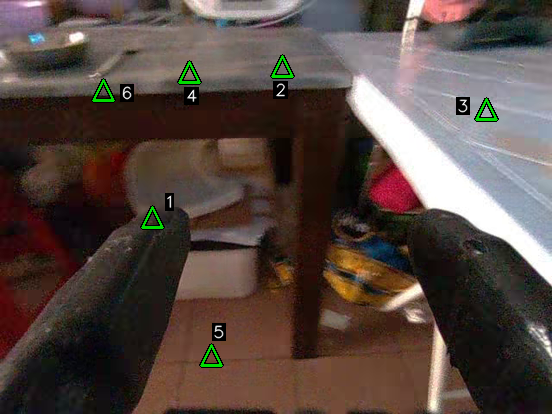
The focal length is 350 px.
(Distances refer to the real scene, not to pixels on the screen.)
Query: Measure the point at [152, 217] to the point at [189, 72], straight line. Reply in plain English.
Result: Best guess: 396 mm.
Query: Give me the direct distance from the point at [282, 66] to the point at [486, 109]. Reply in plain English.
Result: ~248 mm
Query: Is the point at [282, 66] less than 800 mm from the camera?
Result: Yes
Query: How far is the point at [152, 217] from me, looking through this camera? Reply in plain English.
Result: 86 mm, roughly.
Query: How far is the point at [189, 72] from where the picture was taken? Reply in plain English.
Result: The depth is 435 mm.
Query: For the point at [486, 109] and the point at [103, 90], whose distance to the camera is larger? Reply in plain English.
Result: The point at [103, 90], it's more distant.
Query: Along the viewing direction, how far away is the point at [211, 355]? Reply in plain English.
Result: Depth: 860 mm.
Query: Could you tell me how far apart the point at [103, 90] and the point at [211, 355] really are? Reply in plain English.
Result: About 681 mm.
